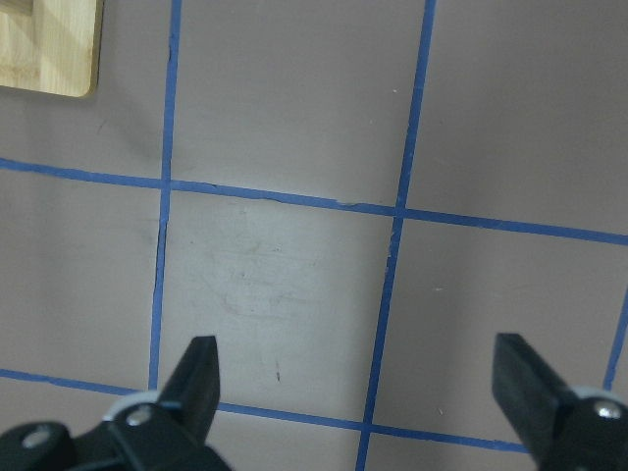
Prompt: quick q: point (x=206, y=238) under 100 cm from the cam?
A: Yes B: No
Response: A: Yes

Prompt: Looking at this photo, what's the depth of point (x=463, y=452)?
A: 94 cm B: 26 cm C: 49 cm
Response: C: 49 cm

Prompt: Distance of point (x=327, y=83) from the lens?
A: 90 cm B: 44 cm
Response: B: 44 cm

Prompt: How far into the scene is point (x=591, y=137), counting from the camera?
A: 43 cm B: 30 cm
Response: A: 43 cm

